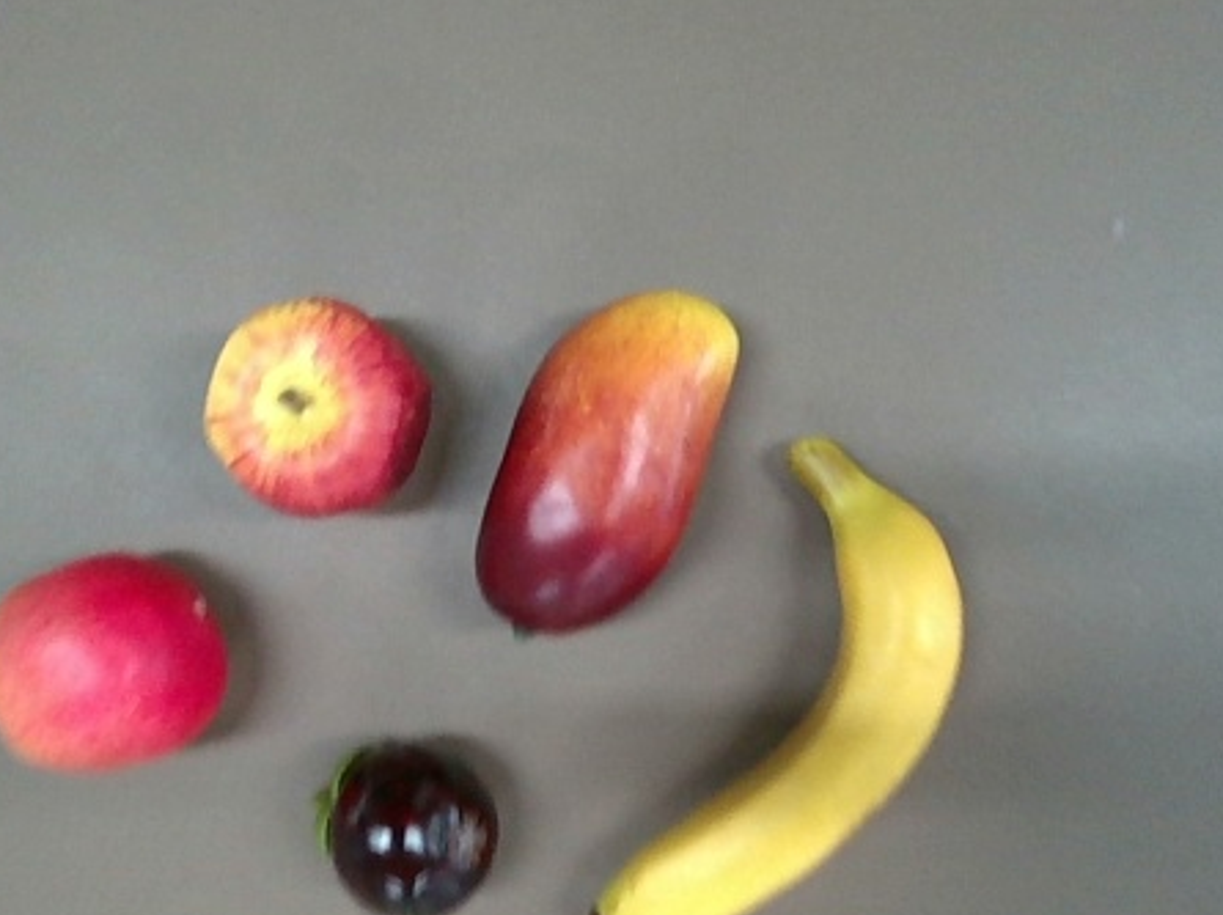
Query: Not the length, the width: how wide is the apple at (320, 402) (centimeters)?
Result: 6.7 cm.
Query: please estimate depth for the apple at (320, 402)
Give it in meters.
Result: 0.326 m.
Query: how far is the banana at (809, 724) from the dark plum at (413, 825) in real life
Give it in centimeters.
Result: 14.0 cm.
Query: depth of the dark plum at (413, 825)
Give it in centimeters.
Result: 35.7 cm.
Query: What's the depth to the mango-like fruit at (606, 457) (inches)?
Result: 12.9 in.
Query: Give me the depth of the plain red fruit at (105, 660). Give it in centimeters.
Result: 34.2 cm.
